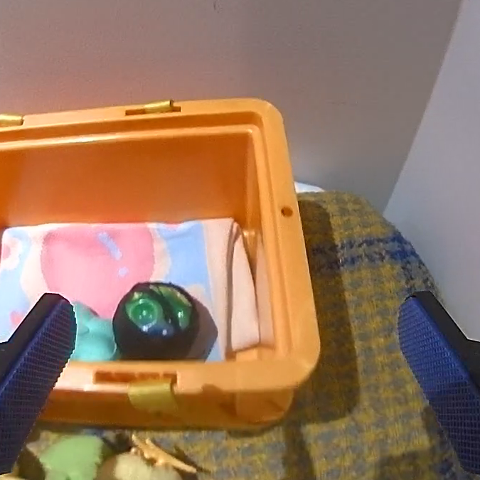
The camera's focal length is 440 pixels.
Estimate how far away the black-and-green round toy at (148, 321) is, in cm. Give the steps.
True size ~ 6.8 cm
Edge pixels: (112, 321), (200, 321)
Apparent size = 200 - 112 = 88 px
Distance = focal length * true size / apparent size = 440 * 6.8 / 88 = 34.0 cm
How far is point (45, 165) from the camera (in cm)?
35.9
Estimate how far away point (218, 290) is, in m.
0.379
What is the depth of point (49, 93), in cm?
40.1
